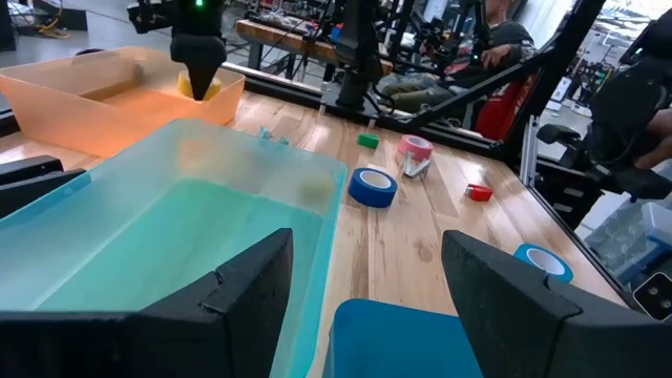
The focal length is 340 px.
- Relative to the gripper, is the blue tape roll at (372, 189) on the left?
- No.
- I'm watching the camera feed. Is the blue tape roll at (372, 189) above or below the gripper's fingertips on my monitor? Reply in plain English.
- In the picture, the blue tape roll at (372, 189) is above the gripper's fingertips.
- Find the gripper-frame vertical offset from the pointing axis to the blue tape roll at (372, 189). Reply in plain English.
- For the arm to point straight at the blue tape roll at (372, 189), its up/down shift in the tool frame is 3.2 inches down.
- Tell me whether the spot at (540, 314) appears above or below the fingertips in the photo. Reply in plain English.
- The spot at (540, 314) appears below the fingertips in the photo.
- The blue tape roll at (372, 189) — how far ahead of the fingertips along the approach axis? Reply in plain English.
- Ignoring sideways offset, the blue tape roll at (372, 189) is ahead of the fingertips along the gripper's axis by 11.5 inches.
